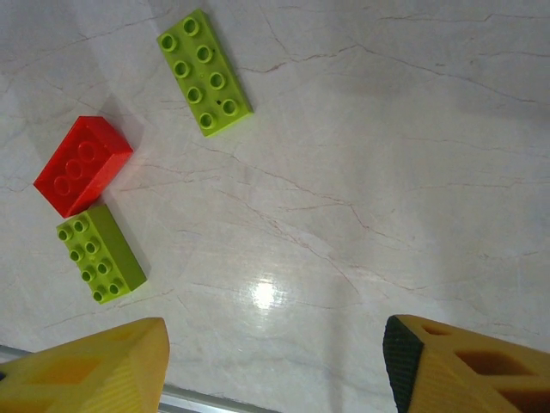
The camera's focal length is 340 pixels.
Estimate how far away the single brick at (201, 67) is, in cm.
18.5
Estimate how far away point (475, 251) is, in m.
0.186
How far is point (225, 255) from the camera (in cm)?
22.6
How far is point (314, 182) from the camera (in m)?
0.199
